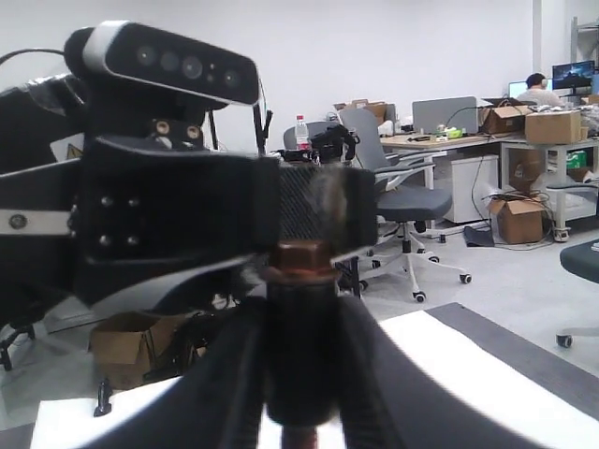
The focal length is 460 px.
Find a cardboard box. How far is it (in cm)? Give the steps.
Location: (518, 215)
Edge pixels: (516, 200), (517, 244)
Span in pixels = sqrt((517 - 516)**2 + (244 - 200)**2) = 44 px
True span ~ 29.5 cm
Distance from the camera = focal length * true span / span in pixels = 460 * 29.5 / 44 = 308.4 cm
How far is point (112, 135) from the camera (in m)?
0.19
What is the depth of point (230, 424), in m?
0.07
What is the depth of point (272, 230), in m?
0.11
